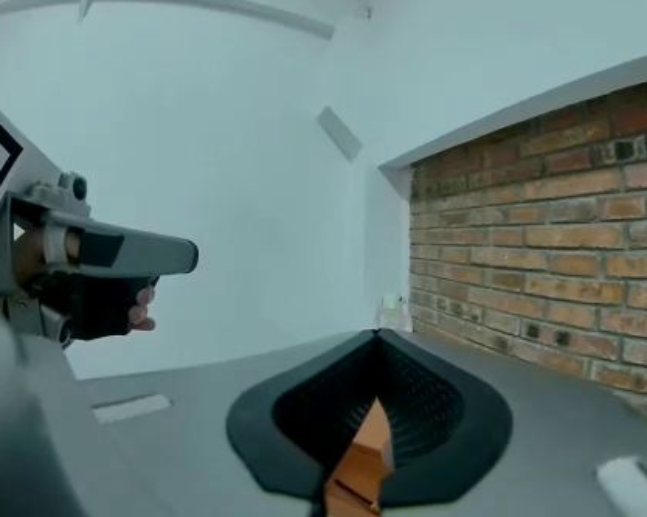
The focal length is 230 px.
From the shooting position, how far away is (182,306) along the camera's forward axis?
79.8 cm

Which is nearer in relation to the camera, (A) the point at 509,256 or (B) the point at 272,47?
(A) the point at 509,256

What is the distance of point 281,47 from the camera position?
0.805 metres

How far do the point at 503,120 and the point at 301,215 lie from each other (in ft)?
2.438

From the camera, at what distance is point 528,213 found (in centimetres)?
42.5

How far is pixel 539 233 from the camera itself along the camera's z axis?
15.88 inches

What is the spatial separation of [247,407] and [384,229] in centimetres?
87.5

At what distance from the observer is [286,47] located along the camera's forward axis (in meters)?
0.812

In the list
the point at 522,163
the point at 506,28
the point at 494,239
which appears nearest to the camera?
the point at 506,28

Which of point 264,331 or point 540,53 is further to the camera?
point 264,331

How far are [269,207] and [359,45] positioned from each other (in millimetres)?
828

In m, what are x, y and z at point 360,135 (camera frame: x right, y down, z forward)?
(0.129, -0.470, 0.810)

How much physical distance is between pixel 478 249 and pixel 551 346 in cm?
33.2

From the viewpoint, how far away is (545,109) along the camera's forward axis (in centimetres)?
28.3

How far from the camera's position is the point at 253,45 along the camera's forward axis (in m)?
0.772

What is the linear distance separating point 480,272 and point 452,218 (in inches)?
8.11

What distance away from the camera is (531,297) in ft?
1.421

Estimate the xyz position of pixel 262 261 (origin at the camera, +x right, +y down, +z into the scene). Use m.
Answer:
(-0.221, 0.014, 0.877)

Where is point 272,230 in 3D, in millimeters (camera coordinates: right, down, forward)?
(-191, -100, 878)

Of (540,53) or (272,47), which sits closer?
(540,53)

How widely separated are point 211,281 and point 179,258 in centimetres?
73.2

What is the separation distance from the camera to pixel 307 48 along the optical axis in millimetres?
838

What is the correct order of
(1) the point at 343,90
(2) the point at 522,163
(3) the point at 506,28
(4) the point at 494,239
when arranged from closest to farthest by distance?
1. (3) the point at 506,28
2. (2) the point at 522,163
3. (4) the point at 494,239
4. (1) the point at 343,90
